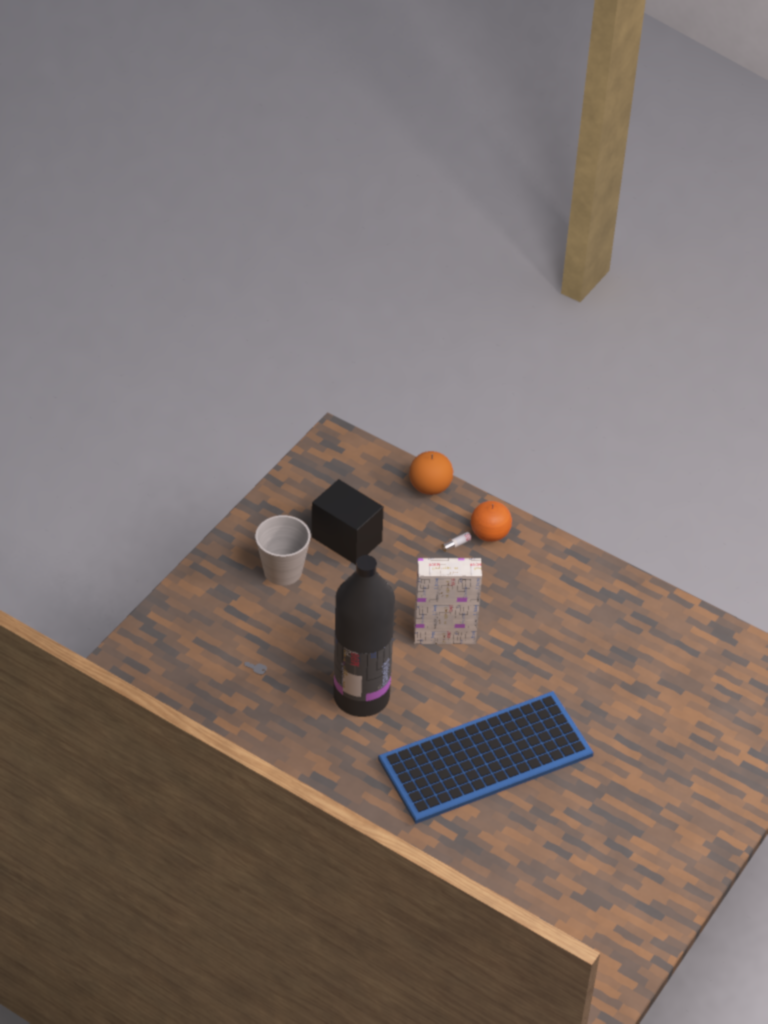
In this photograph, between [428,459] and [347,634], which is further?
[428,459]

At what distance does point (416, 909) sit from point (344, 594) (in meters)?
0.631

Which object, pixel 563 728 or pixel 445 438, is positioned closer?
pixel 563 728

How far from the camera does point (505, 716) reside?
360.1cm

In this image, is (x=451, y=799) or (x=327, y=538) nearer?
(x=451, y=799)

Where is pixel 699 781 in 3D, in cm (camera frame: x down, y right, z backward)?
(40.7, 47.7, -355.0)

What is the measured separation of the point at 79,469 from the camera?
15.783 ft

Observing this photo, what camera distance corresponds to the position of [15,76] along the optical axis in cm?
567.9

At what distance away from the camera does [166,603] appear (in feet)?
12.318

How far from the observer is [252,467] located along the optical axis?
4.829m

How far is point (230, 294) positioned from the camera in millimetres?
5179

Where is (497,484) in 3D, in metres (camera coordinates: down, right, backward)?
(-0.056, 0.233, -4.817)

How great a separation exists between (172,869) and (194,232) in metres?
2.334

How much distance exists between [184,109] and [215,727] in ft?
7.902

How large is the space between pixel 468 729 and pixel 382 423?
56.91 inches

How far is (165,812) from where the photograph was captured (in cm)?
318.1

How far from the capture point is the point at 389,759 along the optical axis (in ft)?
11.612
